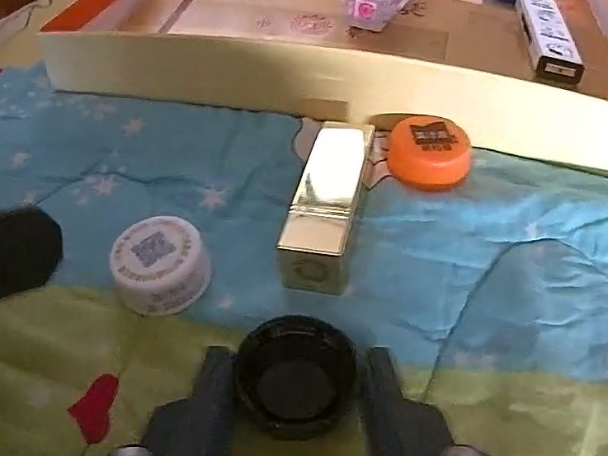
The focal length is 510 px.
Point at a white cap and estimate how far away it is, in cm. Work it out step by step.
Pixel: (161, 264)
Opposite edges: (113, 285), (206, 247)
Size in pixels = √((206 − 113)² + (285 − 247)²) = 100 px
Actual size ≈ 2.9 cm
Depth = focal length × actual size ÷ size in pixels = 510 × 2.9 ÷ 100 = 14.8 cm
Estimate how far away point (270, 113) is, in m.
0.205
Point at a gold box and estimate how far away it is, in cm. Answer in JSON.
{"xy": [324, 210], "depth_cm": 14.7}
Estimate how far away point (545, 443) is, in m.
0.111
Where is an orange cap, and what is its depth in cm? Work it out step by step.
Pixel: (429, 152)
Opposite edges: (386, 152), (470, 154)
Size in pixels = √((470 − 386)² + (154 − 152)²) = 84 px
Actual size ≈ 3.0 cm
Depth = focal length × actual size ÷ size in pixels = 510 × 3.0 ÷ 84 = 18.2 cm
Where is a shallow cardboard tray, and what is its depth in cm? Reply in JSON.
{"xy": [229, 70], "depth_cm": 19.7}
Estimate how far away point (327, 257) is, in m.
0.137
